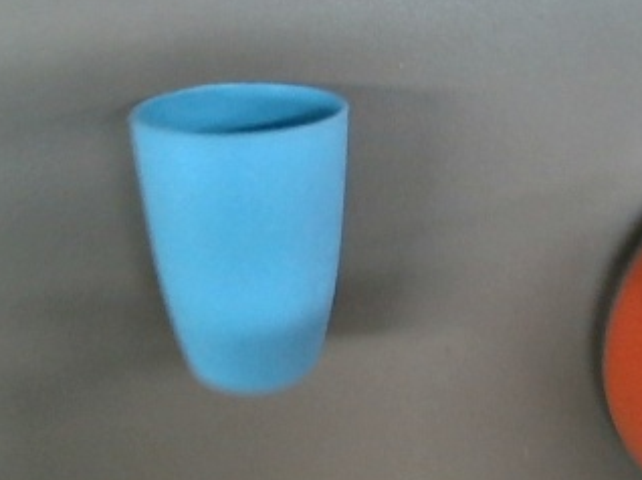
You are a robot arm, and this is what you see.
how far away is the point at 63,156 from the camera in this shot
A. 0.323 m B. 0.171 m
A
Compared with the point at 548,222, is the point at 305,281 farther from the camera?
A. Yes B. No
B
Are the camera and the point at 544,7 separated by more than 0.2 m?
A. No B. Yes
B
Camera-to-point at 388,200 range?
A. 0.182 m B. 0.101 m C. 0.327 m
C
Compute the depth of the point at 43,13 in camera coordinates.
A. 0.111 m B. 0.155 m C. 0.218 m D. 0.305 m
D
